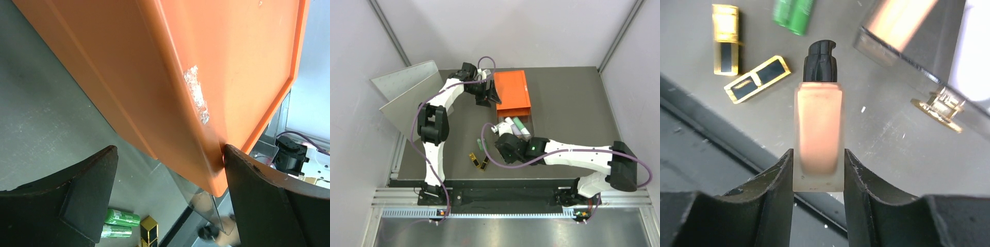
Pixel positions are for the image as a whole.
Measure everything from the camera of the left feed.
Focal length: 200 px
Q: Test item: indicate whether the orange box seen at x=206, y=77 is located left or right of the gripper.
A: right
